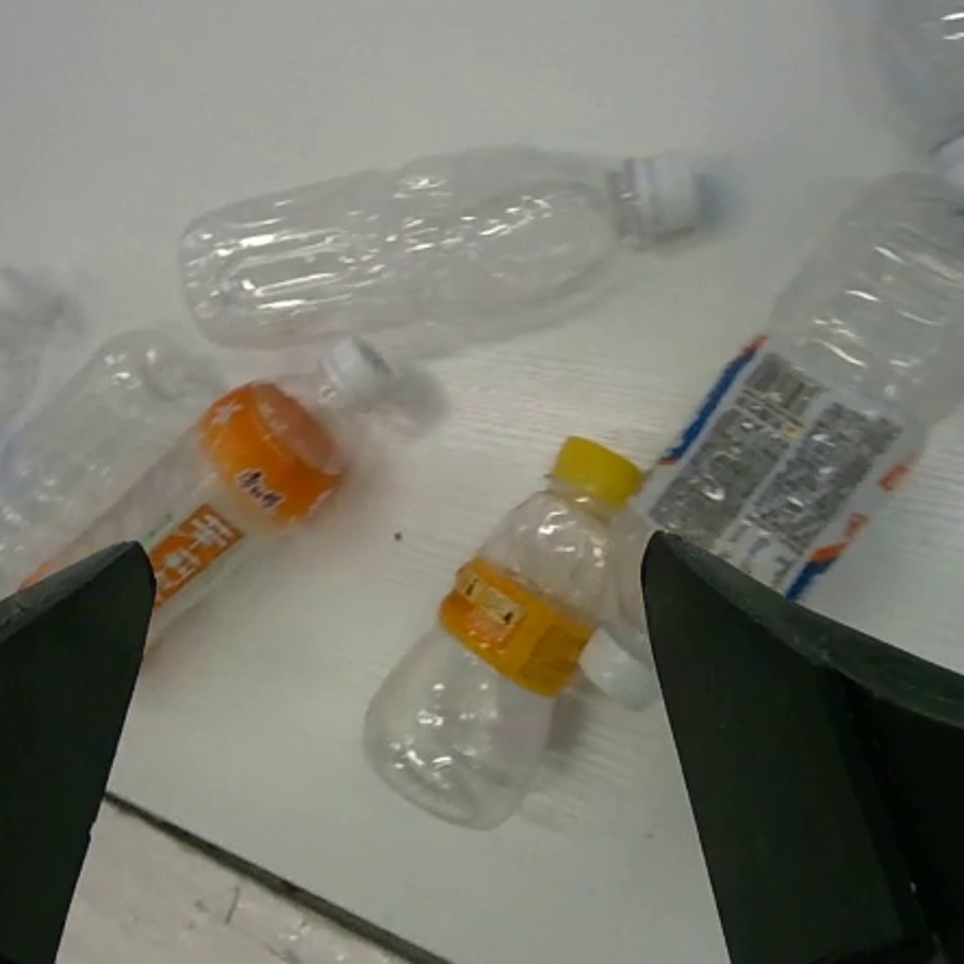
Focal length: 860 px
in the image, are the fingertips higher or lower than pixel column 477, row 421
Lower
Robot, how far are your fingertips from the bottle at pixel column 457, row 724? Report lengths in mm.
195 mm
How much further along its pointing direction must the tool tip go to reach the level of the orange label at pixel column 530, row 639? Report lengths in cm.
6.3 cm
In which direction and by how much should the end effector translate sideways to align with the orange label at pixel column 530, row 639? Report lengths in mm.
Right by 43 mm
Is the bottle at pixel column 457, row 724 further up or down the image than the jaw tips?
Down
